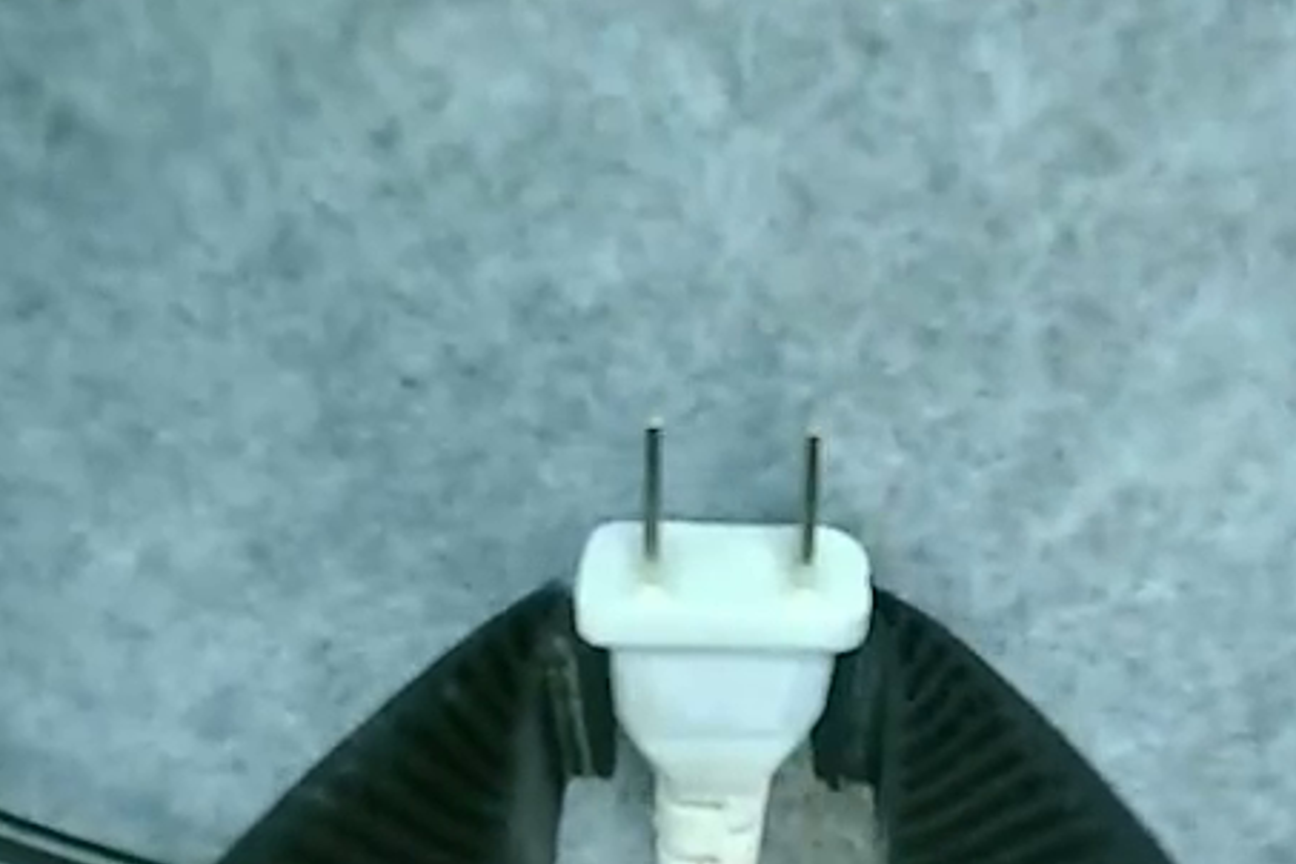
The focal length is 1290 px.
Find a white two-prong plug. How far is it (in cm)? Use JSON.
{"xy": [725, 622], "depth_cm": 11.0}
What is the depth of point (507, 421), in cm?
12.7
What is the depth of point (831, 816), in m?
0.139
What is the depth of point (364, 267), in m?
0.122
